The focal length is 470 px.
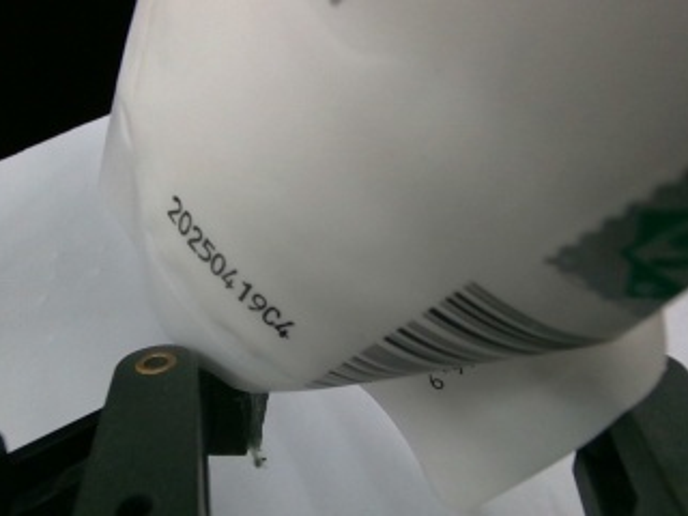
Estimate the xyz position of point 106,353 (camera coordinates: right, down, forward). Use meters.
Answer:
(-0.093, 0.038, 0.181)

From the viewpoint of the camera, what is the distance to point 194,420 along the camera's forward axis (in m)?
0.063

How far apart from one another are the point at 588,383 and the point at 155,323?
0.547ft

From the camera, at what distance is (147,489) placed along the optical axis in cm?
5.2

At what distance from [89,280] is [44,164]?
126 millimetres

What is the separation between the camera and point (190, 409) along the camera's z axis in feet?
0.213

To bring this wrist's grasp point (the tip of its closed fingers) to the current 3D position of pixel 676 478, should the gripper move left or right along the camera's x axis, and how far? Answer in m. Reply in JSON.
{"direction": "right", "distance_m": 0.031}

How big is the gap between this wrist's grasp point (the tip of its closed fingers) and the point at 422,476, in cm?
6.3

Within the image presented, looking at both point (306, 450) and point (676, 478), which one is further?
point (306, 450)

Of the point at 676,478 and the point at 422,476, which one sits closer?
the point at 676,478

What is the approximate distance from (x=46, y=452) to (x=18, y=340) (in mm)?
159

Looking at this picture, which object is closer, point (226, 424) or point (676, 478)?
point (676, 478)

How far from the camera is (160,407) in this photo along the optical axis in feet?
0.214

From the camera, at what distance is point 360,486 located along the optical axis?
0.135 meters

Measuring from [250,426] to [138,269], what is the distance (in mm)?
153

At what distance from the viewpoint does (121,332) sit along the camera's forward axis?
7.38 inches

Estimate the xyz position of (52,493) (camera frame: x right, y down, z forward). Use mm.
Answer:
(-41, 33, 64)

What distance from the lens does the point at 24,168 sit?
287 millimetres

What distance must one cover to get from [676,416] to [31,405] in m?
0.196

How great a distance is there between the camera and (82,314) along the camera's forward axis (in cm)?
19.7

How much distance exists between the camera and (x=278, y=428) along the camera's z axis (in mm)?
150

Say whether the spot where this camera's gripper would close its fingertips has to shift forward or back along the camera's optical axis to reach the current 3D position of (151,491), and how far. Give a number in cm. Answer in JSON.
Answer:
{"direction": "back", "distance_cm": 6.0}

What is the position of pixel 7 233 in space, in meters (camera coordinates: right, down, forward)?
(-0.180, -0.013, 0.244)

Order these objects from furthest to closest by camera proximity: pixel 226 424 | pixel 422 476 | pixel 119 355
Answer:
1. pixel 119 355
2. pixel 422 476
3. pixel 226 424

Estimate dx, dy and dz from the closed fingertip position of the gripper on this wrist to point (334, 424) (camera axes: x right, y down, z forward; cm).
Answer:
(-0.9, 4.7, 3.6)

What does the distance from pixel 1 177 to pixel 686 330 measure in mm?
359

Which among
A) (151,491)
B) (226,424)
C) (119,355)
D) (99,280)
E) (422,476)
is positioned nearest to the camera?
(151,491)
